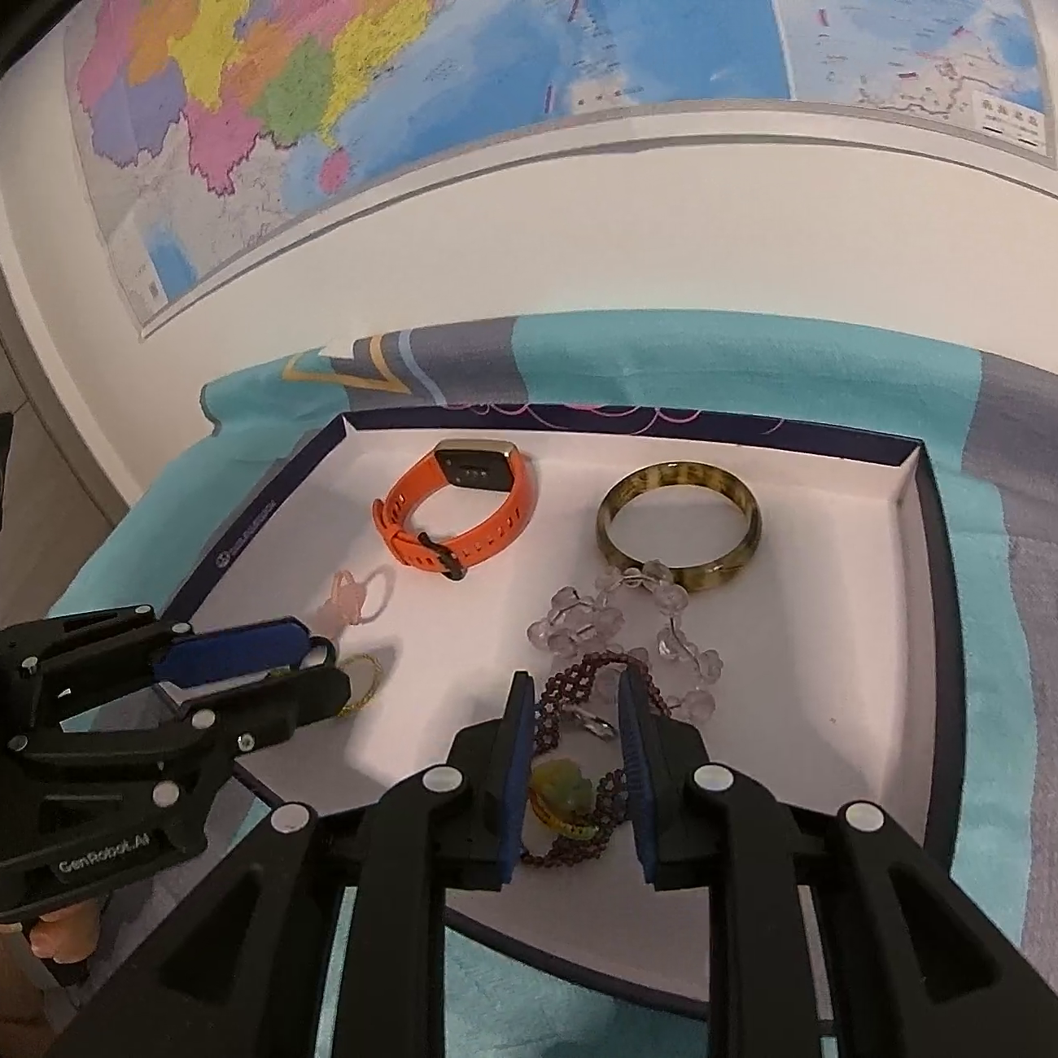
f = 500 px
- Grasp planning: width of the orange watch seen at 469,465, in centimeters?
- 6.6 cm
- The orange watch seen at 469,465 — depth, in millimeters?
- 215 mm
